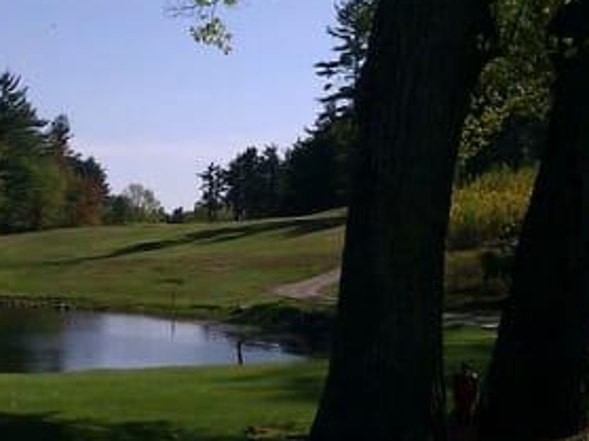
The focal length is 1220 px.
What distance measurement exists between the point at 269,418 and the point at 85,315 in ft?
106

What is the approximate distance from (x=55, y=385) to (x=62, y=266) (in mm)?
48935

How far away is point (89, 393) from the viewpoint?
18.1 meters

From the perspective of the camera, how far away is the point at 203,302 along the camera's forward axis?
47.4 metres

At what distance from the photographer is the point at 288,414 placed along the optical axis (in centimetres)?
1529

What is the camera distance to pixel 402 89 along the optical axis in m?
11.2

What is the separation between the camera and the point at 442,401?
1154 cm

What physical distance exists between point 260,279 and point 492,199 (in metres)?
12.8

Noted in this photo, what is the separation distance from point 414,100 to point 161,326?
31200mm

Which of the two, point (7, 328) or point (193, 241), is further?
point (193, 241)

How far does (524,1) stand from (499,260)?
23465 millimetres

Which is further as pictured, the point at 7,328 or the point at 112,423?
the point at 7,328

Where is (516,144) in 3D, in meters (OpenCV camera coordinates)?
(13.22, -4.55, 74.35)

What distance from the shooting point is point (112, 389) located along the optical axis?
18.7 metres

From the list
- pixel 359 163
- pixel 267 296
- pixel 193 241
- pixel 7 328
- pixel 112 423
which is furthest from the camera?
pixel 193 241

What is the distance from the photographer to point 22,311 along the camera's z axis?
1904 inches

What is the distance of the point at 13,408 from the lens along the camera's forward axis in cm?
1589

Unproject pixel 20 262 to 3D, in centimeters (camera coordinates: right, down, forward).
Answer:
(-1668, 258, 7342)

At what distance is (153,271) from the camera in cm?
6048

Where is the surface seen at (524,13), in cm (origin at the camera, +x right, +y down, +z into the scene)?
(308, -278, 1667)

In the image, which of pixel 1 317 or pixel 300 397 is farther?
pixel 1 317

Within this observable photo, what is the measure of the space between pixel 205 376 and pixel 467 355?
4766 millimetres

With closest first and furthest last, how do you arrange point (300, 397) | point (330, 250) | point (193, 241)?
1. point (300, 397)
2. point (330, 250)
3. point (193, 241)
